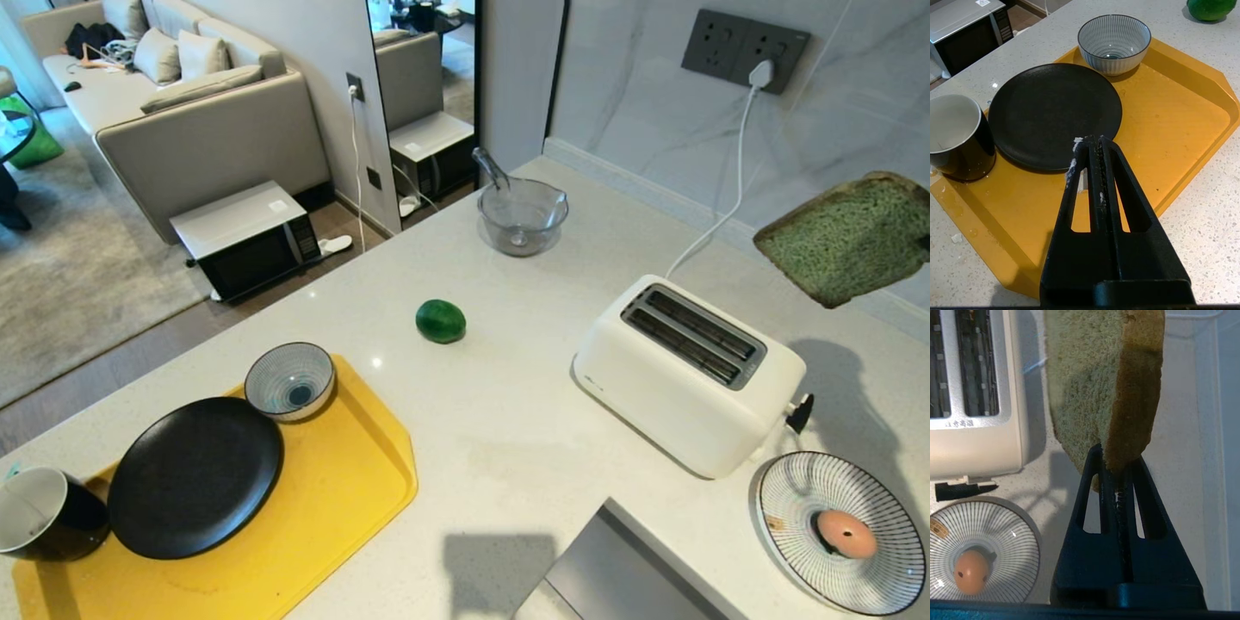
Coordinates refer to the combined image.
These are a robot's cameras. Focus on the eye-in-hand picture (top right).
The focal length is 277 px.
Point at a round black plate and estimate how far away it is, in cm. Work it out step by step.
Pixel: (1053, 114)
Opposite edges: (999, 151), (1105, 78)
Apparent size = √((1105 − 999)² + (151 − 78)²) = 129 px
Actual size ≈ 20.8 cm
Distance = focal length × actual size ÷ apparent size = 277 × 20.8 ÷ 129 = 44.7 cm
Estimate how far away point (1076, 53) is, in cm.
49.7
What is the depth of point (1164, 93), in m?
0.46
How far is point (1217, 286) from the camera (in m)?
0.30
